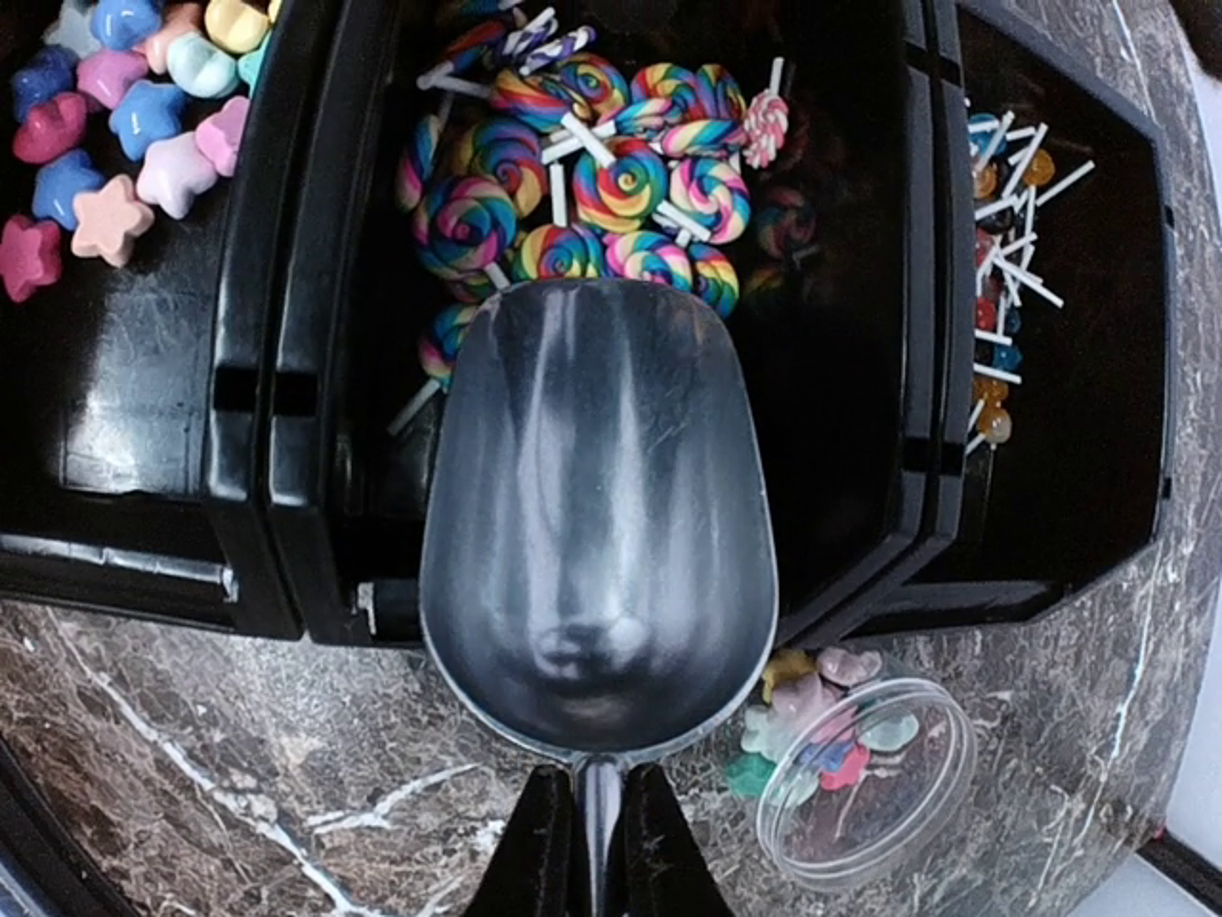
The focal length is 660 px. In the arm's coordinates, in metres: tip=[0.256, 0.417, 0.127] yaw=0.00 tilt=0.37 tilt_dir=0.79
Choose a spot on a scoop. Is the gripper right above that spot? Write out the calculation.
Scoop: at (600, 562)
Spot straight below the gripper: (595, 791)
Offset right in the picture ≈ 0.006 m
Offset up in the picture ≈ 0.032 m
Picture right, in the arm's axes = (cos(yaw), sin(yaw)) = (cos(0.00), sin(0.00)) = (1.000, 0.000)
Picture up, in the arm's axes = (-sin(yaw), cos(yaw)) = (0.000, 1.000)
Move = offset right × picture right + offset up × picture up = 0.006 × (1.000, 0.000) + 0.032 × (0.000, 1.000) = (0.006, 0.032) m
Goal = tip + move = (0.256, 0.417) + (0.006, 0.032) = (0.262, 0.449) m
Distance to move = √(0.006² + 0.032²) = 0.033 m
Lined up (within 0.02 m)? 0.033 ≥ 0.02, so no
